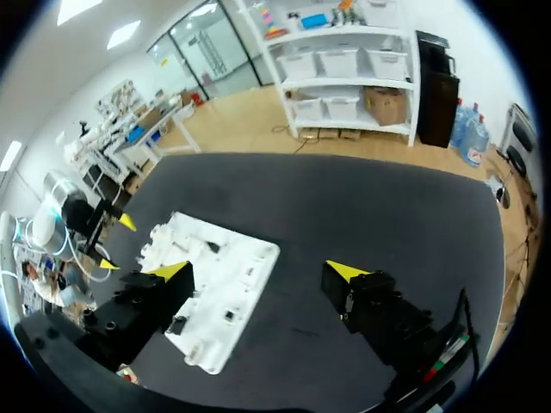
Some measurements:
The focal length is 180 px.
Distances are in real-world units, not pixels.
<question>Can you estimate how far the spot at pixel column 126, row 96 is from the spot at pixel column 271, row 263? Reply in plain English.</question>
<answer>It's about 4.56 meters.</answer>
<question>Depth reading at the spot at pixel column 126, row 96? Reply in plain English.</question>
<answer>About 2.62 meters.</answer>
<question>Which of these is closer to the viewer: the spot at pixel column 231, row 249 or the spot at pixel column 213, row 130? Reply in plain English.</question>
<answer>I'd say the spot at pixel column 231, row 249.</answer>
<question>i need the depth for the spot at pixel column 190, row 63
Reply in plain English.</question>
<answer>It's 2.65 meters away.</answer>
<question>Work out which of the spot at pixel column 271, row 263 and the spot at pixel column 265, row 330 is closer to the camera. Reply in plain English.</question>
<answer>The spot at pixel column 265, row 330 sits closer.</answer>
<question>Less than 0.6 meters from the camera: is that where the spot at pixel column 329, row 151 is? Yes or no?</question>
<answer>No</answer>
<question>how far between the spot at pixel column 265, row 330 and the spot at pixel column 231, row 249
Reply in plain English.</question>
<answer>approx 0.15 meters</answer>
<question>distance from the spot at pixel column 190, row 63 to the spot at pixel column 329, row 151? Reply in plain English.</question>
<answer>Around 3.38 meters.</answer>
